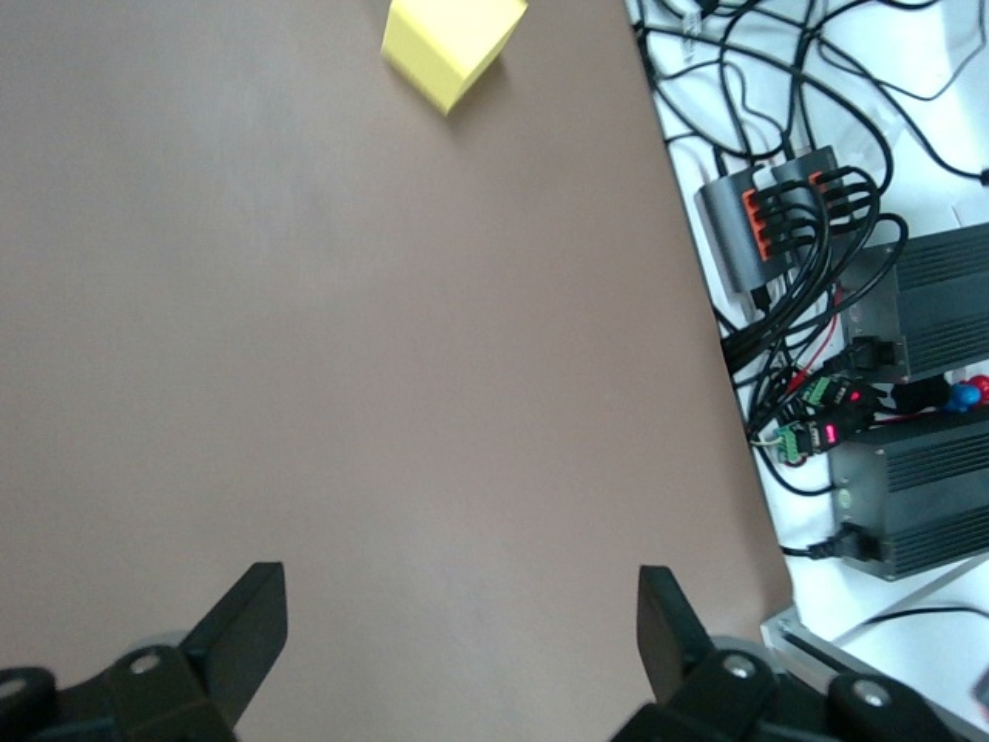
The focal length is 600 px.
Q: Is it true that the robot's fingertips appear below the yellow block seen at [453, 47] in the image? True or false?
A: True.
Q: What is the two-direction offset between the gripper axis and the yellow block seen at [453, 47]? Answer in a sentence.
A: It's 0.7 inches left and 9.7 inches up in the gripper's frame.
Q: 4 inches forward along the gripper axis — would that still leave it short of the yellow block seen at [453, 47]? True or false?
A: True
